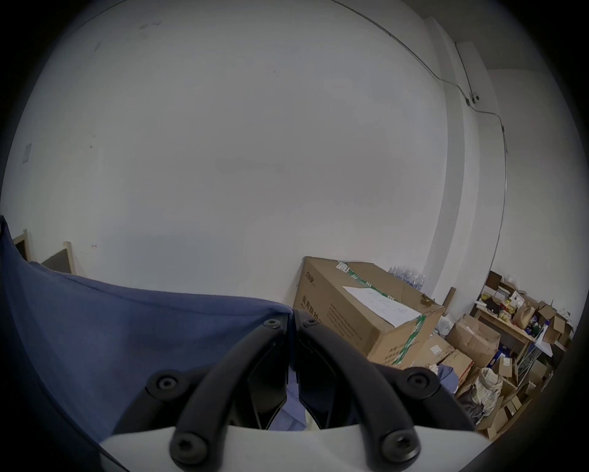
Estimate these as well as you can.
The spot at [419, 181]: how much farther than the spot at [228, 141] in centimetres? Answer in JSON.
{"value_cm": 38.2}

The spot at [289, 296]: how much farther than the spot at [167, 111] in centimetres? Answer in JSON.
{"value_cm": 47.0}

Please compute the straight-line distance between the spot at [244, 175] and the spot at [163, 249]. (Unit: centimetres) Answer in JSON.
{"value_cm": 56.3}

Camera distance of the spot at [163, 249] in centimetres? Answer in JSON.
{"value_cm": 73.2}

